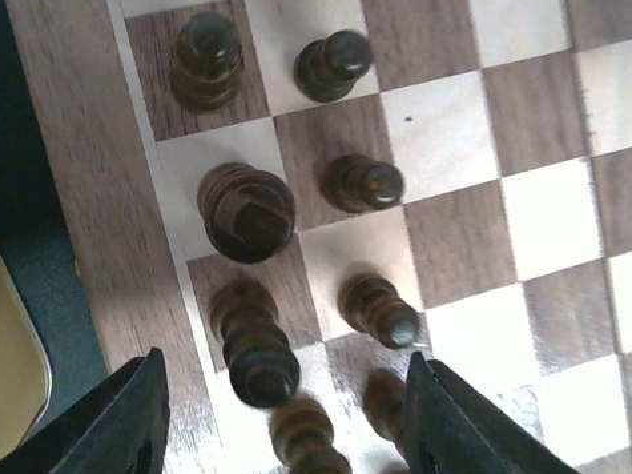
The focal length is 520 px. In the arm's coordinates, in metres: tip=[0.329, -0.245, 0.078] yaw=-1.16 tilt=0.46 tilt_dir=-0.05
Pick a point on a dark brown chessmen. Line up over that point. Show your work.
Dark brown chessmen: at (246, 205)
Spot straight below the gripper: (288, 386)
Error right in the image ≈ -0.009 m
Error up in the image ≈ 0.034 m
Image right, in the arm's axes = (cos(yaw), sin(yaw)) = (cos(-1.16), sin(-1.16)) = (0.399, -0.917)
Image up, in the arm's axes = (-sin(yaw), cos(yaw)) = (0.917, 0.399)
Move = error right × image right + error up × image up = -0.009 × (0.399, -0.917) + 0.034 × (0.917, 0.399) = (0.028, 0.022) m
Target = tip + move = (0.329, -0.245) + (0.028, 0.022) = (0.357, -0.223) m
Length of the move = √(0.028² + 0.022²) = 0.036 m
Lined up before the move (within 0.02 m)? 0.036 ≥ 0.02, so no
